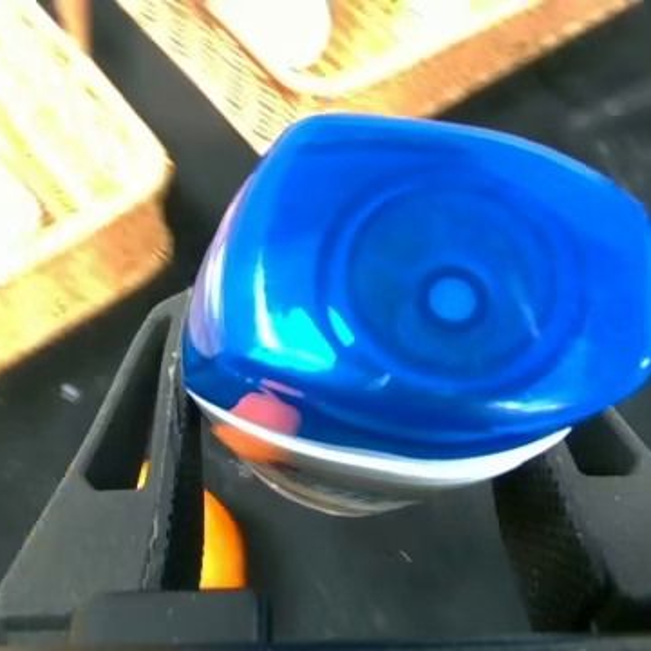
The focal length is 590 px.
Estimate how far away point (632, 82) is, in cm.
44.6
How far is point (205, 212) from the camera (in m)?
0.34
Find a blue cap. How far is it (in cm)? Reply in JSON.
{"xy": [427, 297], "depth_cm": 6.3}
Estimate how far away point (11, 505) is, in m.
0.25
